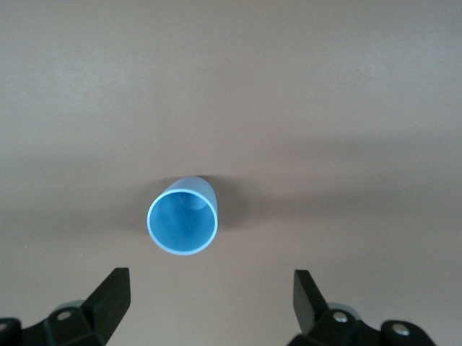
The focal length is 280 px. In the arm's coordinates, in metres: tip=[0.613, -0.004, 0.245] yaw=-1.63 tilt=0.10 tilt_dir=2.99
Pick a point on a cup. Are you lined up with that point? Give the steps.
Cup: at (182, 217)
Spot straight below the gripper: (225, 178)
Error right in the image ≈ -0.060 m
Error up in the image ≈ -0.050 m
Image right, in the arm's axes = (cos(yaw), sin(yaw)) = (cos(-1.63), sin(-1.63)) = (-0.059, -0.998)
Image up, in the arm's axes = (-sin(yaw), cos(yaw)) = (0.998, -0.059)
Move = error right · image right + error up · image up = -0.060 · (-0.059, -0.998) + (-0.050) · (0.998, -0.059) = (-0.046, 0.063) m
Goal = tip + move = (0.613, -0.004) + (-0.046, 0.063) = (0.567, 0.059) m
Distance to move = √((-0.046)² + 0.063²) = 0.078 m
Lined up (within 0.02 m)? 0.078 ≥ 0.02, so no
